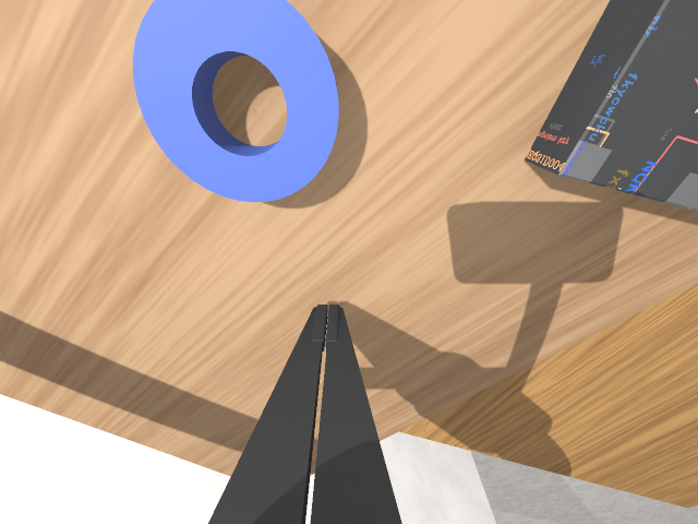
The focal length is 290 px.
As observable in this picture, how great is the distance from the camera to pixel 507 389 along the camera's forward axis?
0.744 feet

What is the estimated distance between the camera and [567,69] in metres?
0.11

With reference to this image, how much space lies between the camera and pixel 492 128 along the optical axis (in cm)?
12.4

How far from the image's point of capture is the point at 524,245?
156 millimetres

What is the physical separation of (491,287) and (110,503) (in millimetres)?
514

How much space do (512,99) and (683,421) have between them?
34.7cm

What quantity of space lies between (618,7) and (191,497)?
1.967 ft

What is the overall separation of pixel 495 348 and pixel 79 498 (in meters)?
0.51

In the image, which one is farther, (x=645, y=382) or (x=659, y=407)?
(x=659, y=407)

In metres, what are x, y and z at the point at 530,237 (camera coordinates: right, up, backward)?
(0.096, 0.013, -0.154)

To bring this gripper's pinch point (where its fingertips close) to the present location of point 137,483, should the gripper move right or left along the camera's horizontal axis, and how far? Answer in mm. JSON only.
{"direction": "left", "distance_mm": 271}

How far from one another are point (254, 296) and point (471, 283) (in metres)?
0.13

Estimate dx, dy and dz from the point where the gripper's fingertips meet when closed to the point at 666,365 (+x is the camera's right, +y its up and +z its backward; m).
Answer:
(0.250, -0.050, -0.053)

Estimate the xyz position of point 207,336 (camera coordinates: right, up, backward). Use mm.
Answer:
(-90, -48, -184)

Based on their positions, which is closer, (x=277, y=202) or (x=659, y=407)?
(x=277, y=202)

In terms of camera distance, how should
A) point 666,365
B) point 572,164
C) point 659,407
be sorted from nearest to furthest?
point 572,164 < point 666,365 < point 659,407

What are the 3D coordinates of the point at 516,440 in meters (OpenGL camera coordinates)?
(0.156, -0.166, -0.270)

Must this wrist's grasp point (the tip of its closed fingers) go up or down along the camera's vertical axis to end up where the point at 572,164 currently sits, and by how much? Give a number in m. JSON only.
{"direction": "up", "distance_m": 0.063}

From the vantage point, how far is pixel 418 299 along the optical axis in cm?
17.4

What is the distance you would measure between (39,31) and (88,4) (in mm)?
21

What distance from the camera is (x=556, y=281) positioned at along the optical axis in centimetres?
17.0

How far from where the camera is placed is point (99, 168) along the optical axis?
0.419 feet

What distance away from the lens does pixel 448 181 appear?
13.6 centimetres

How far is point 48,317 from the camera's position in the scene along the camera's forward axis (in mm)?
172

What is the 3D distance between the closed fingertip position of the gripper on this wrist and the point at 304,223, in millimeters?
51

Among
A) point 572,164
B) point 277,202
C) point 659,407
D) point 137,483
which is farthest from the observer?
point 137,483

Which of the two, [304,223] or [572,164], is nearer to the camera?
[572,164]
